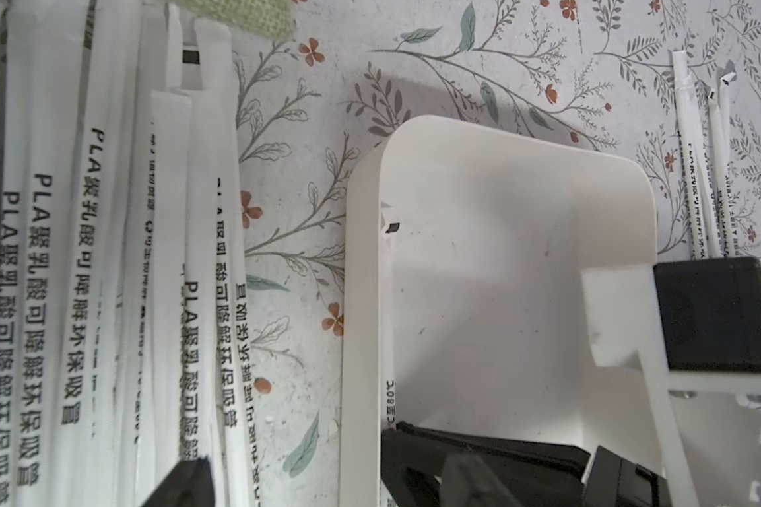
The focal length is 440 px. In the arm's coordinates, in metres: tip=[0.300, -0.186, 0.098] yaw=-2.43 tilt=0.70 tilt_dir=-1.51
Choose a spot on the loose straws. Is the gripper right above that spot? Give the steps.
Loose straws: pixel (45, 249)
Spot straight below the gripper: (239, 387)
Gap right in the image ~ -0.064 m
Gap up in the image ~ 0.048 m
Image right, in the arm's axes = (cos(yaw), sin(yaw)) = (cos(-2.43), sin(-2.43)) = (-0.757, -0.653)
Image up, in the arm's axes = (-sin(yaw), cos(yaw)) = (0.653, -0.757)
Move = gap right * image right + gap up * image up = -0.064 * (-0.757, -0.653) + 0.048 * (0.653, -0.757) = (0.080, 0.005) m
Goal = tip + move = (0.300, -0.186) + (0.080, 0.005) = (0.380, -0.181) m
Distance to move = sqrt(0.080**2 + 0.005**2) = 0.080 m
Lined up (within 0.02 m)? 0.080 >= 0.02, so no
